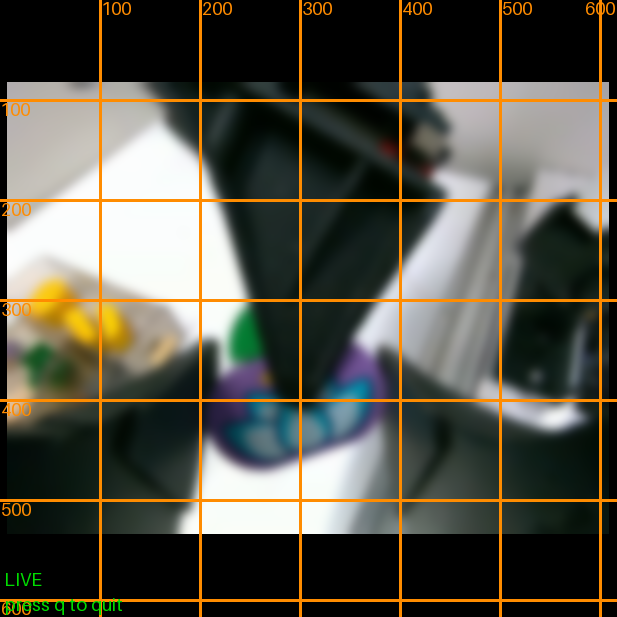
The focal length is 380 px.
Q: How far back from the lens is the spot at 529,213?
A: Approximately 54.5 centimeters.
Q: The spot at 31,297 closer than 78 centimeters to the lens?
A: Yes.
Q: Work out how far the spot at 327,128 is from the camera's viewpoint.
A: Estimated at 9.7 centimeters.
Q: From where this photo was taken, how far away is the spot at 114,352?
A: It's roughly 46.6 centimeters from the lens.
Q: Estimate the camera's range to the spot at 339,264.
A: The spot at 339,264 sits about 11.1 centimeters away.
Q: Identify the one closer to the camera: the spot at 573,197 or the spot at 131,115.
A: The nearer one is the spot at 573,197.
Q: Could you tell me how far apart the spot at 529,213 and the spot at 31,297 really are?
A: 69.8 centimeters or so.
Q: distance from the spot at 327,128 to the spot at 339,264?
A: Around 3.6 centimeters, point to point.
